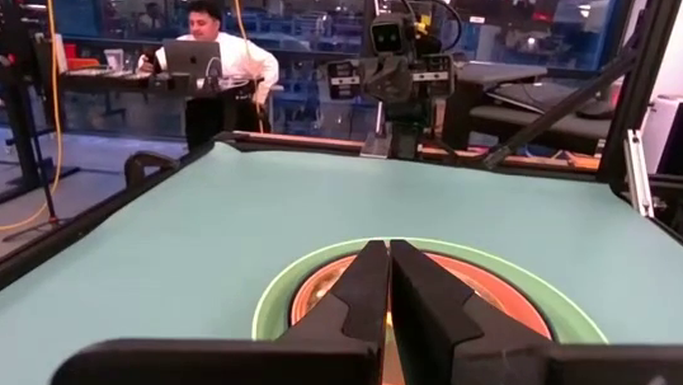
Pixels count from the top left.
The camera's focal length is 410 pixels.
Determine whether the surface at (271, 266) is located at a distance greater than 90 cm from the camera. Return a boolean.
False
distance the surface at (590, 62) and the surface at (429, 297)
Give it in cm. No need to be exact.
About 386 cm.
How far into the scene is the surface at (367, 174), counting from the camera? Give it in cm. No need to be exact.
About 71 cm.
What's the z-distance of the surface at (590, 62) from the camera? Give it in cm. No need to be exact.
About 321 cm.
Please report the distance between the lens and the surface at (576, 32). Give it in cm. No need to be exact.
About 316 cm.
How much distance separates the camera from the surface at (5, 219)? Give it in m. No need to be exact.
About 2.34 m.
